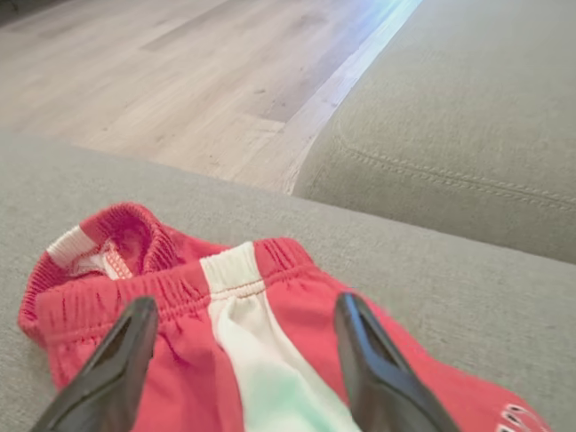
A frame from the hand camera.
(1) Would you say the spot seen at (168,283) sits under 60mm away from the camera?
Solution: Nope
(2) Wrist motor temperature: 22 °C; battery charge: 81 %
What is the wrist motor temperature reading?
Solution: 22 °C
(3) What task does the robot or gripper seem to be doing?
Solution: Picking up a piece of clothing
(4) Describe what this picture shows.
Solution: A gripper with two dark fingers hovers over a red and white piece of clothing lying on a grey upholstered surface, with a wood-look floor in the background.
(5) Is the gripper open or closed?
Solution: The gripper is open, with its two fingers spread apart.
